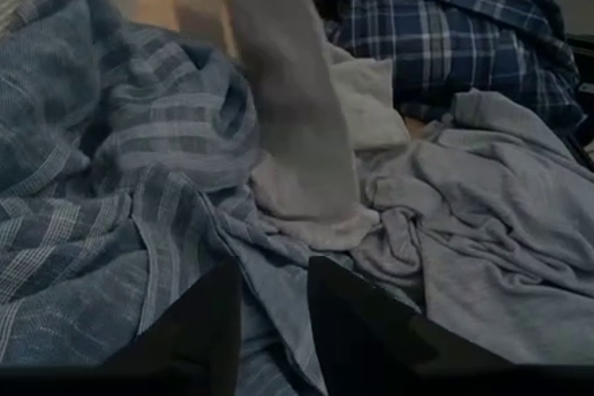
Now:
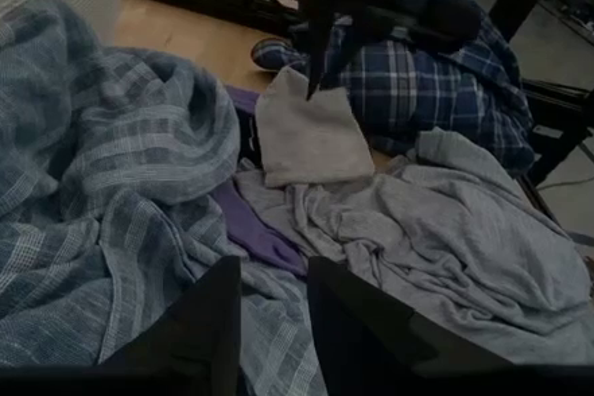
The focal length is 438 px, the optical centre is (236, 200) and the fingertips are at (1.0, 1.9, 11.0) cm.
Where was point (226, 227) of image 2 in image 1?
[256, 203]
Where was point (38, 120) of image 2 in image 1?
[67, 95]
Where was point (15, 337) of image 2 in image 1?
[57, 307]
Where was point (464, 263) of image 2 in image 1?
[509, 226]
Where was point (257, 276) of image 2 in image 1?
[292, 247]
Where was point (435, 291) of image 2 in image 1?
[479, 256]
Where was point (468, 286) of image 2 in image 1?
[514, 250]
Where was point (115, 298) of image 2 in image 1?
[151, 269]
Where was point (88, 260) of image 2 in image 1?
[122, 233]
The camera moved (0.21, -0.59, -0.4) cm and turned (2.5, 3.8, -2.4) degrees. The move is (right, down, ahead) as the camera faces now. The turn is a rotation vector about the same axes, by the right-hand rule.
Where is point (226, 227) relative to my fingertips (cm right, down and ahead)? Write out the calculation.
In image 1: (256, 203)
Lens distortion: small
Without the rotation = (256, 203) rotated by (-2.5, -3.8, 2.4) degrees = (226, 222)
Shift in y = 222 − 227 = -5 px, too small to triangulate
Depth ≈ 28.3 cm
Right of the camera = (x − centre x) × depth ÷ focal length = (226 − 236) × 28.3 ÷ 438 = -0.6 cm
Down from the camera = (y − centre y) × depth ÷ focal length = (227 − 200) × 28.3 ÷ 438 = 1.7 cm
From the fingertips = (right, down, depth) − fingertips = (-0.6, 1.7, 28.3) − (1.0, 1.9, 11.0) = (-1.6, -0.2, 17.3) cm
Between the fingers? no
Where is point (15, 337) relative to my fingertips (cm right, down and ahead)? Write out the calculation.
In image 1: (57, 307)
Lens distortion: small, but the point shifts too little to triangulate reliably
Depth ≈ 13.7 cm
Right of the camera = (x − centre x) × depth ÷ focal length = (15 − 236) × 13.7 ÷ 438 = -6.9 cm
Down from the camera = (y − centre y) × depth ÷ focal length = (337 − 200) × 13.7 ÷ 438 = 4.3 cm
From the fingertips = (right, down, depth) − fingertips = (-6.9, 4.3, 13.7) − (1.0, 1.9, 11.0) = (-7.9, 2.4, 2.7) cm
Between the fingers? no
